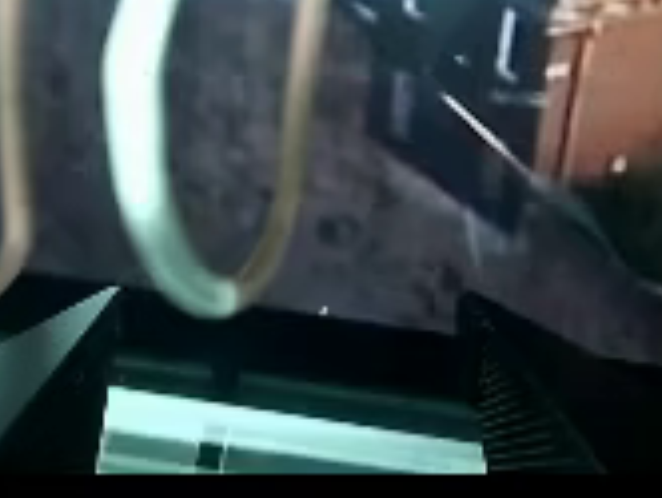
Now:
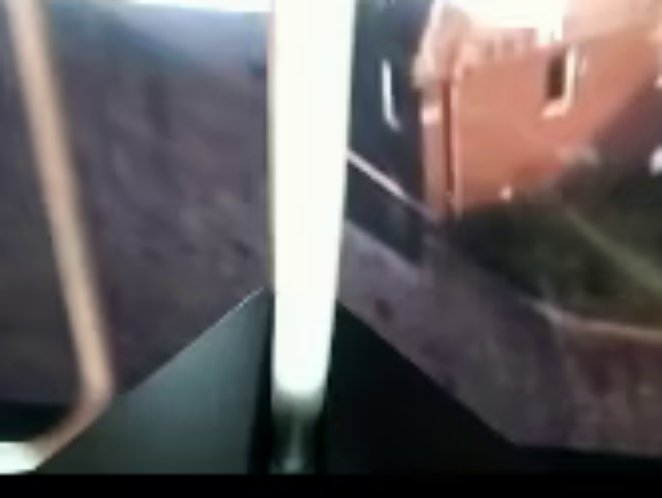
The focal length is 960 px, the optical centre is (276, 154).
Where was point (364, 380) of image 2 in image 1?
on the gripper
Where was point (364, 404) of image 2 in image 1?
on the gripper
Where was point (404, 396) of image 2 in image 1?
on the gripper
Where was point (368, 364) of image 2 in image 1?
on the gripper
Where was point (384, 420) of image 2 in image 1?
on the gripper
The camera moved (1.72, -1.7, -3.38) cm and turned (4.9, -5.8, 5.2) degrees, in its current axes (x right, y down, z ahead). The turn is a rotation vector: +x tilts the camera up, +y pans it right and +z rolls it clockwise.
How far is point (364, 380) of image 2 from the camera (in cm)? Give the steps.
In image 1: it moves with the camera, so can't triangulate
Depth: about 12.5 cm
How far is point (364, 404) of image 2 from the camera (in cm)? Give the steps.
In image 1: it moves with the camera, so can't triangulate
Depth: about 11.7 cm
